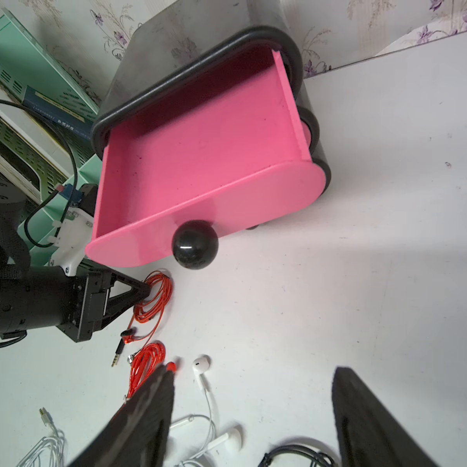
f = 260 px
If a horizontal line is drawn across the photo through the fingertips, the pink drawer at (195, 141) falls above it.
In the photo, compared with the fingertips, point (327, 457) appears lower.
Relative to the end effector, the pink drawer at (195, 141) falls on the left.
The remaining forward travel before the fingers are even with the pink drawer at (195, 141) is 0.188 m.
